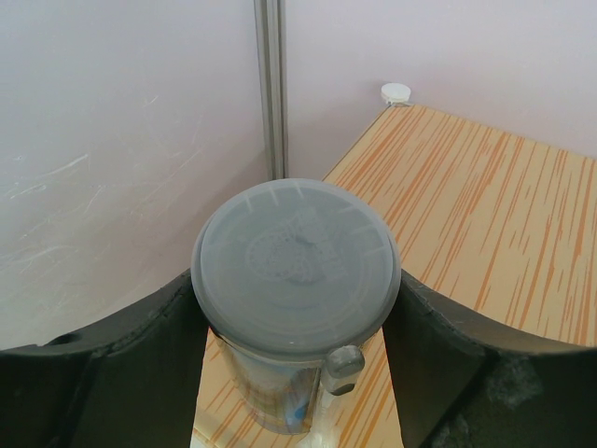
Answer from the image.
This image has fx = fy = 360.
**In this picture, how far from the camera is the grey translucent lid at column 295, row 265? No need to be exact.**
11 centimetres

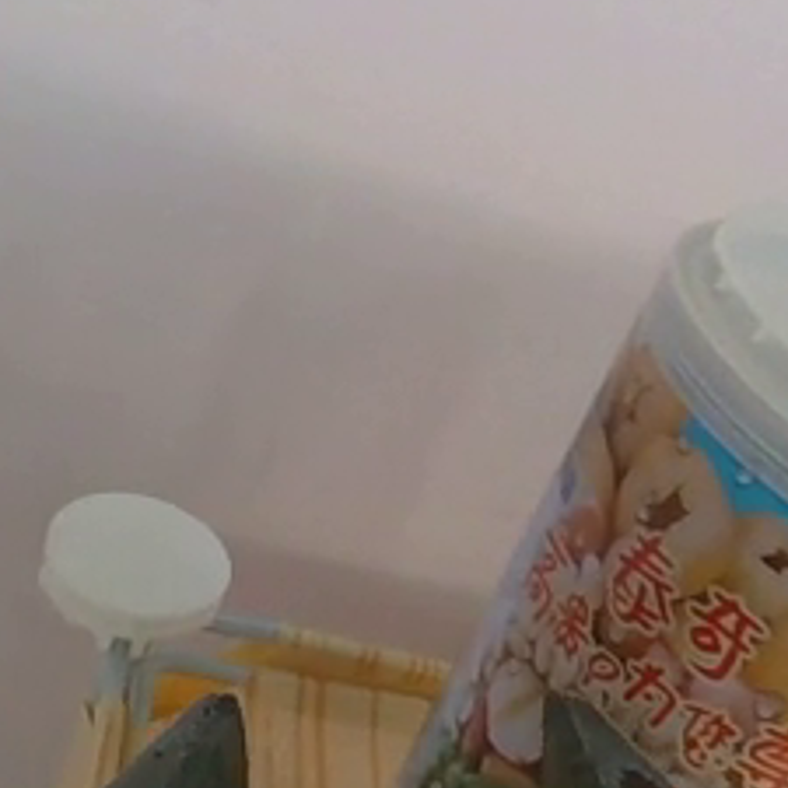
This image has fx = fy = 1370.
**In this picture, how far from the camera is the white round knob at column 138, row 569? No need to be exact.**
26 centimetres

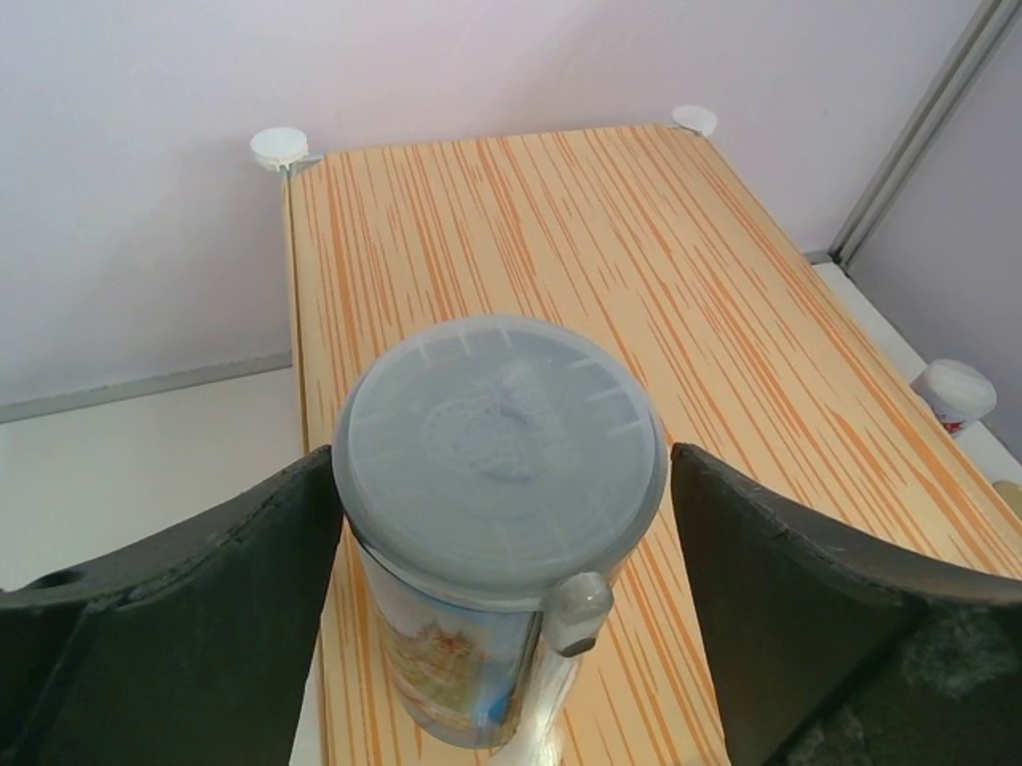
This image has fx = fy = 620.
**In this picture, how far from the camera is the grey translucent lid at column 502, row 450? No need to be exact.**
11 centimetres

